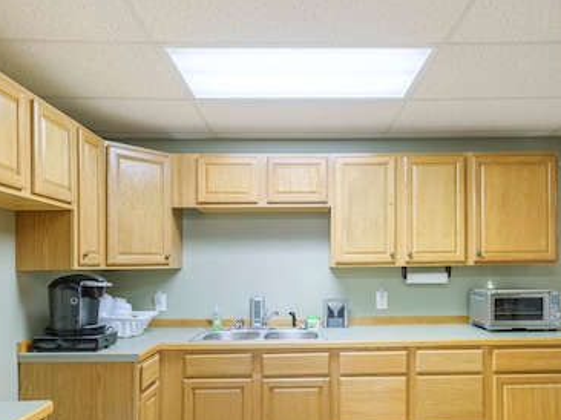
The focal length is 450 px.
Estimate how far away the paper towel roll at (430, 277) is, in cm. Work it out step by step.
Opposite edges: (404, 276), (450, 276)
True size ≈ 34.5 cm
Size in the image = 450 − 404 = 46 px
Depth = focal length × true size / size in the image = 450 × 34.5 / 46 = 337.5 cm
